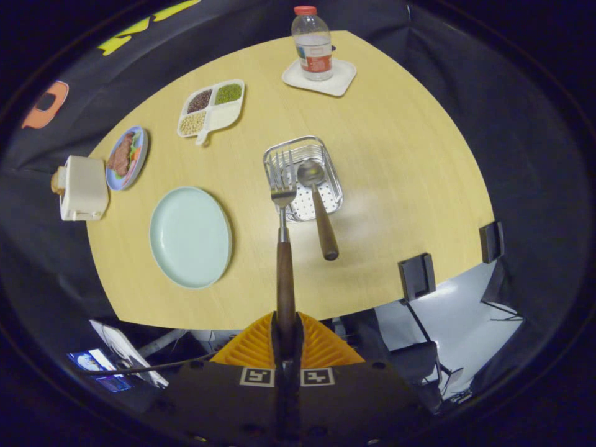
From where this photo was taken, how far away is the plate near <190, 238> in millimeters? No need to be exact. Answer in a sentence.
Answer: The camera is separated from the plate near <190, 238> by 343 millimetres.
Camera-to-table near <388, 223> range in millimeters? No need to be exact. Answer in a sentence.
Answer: Along the camera's viewing axis, the table near <388, 223> is 284 millimetres out.
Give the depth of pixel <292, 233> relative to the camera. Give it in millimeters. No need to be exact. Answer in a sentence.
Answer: Measured from the camera, pixel <292, 233> is 314 millimetres away.
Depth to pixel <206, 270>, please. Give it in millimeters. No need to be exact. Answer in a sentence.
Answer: The distance between the lens and pixel <206, 270> is 337 millimetres.
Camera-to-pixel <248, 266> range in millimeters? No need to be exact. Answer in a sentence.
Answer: The camera sees pixel <248, 266> at a depth of 328 millimetres.
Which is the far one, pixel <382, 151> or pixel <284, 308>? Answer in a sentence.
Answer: Of pixel <382, 151> and pixel <284, 308>, the camera is farther from pixel <382, 151>.
